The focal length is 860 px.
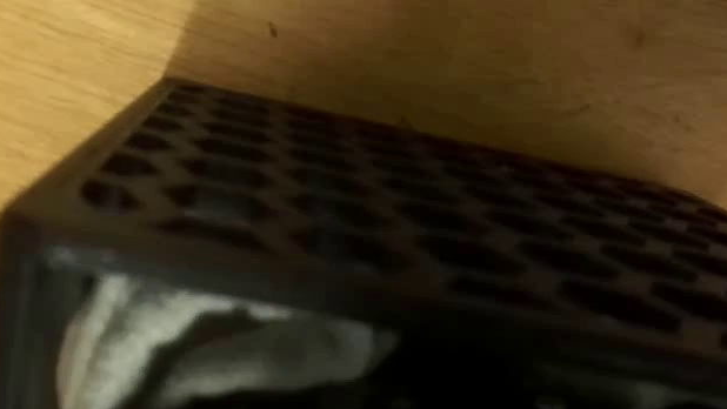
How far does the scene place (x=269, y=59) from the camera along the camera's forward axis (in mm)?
210

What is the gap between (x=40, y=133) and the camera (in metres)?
0.208

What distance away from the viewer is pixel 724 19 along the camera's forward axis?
0.219m

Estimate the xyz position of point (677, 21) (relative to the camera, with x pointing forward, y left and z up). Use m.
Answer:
(0.218, -0.074, 0.043)

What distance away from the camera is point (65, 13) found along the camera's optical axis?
20.2 cm

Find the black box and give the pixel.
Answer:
(222,273)

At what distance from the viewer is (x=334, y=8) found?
0.208 meters

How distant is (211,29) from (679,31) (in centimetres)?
11.2

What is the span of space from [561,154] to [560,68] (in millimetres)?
21

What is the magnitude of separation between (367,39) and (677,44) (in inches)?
2.94

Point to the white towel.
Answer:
(102, 362)

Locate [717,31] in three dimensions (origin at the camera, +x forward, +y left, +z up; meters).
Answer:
(0.220, -0.084, 0.041)

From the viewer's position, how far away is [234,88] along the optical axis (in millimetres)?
211

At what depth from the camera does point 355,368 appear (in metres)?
0.135

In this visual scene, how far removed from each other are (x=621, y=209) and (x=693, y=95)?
61 mm

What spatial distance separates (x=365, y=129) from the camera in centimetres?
20.2
